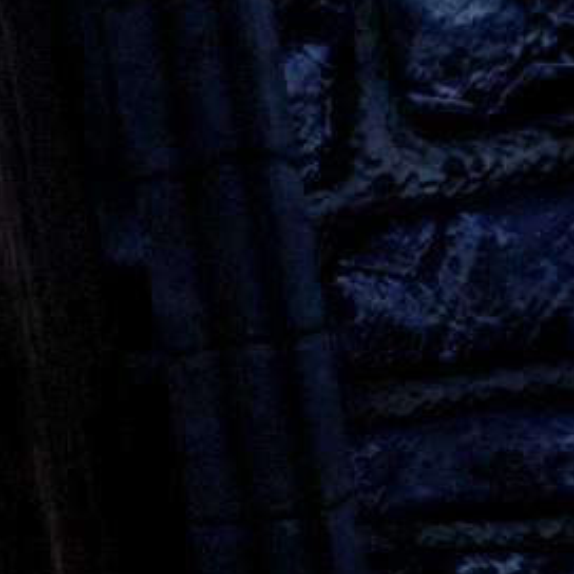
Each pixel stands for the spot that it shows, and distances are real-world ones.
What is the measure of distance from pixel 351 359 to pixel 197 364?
34 cm

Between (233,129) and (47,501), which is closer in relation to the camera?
(47,501)

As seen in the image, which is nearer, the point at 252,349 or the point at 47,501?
the point at 47,501

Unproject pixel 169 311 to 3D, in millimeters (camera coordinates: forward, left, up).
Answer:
(692, 125, -28)

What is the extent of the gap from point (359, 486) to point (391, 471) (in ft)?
0.17

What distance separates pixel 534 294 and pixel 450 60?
0.31 metres

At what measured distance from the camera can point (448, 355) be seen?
0.92 meters

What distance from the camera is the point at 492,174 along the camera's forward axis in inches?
35.5

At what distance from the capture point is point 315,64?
3.24ft

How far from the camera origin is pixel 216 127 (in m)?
0.69

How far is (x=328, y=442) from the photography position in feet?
2.30

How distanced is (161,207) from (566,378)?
1.75ft

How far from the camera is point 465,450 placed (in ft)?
3.00

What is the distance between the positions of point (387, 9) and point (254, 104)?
34 centimetres

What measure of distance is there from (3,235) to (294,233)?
0.29 meters

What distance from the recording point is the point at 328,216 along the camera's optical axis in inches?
38.7

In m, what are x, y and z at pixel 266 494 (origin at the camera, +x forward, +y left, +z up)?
(0.68, 0.02, -0.21)

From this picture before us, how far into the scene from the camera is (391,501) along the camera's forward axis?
95 centimetres

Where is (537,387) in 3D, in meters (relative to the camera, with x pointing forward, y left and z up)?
(0.88, -0.30, -0.13)

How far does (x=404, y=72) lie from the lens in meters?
0.94
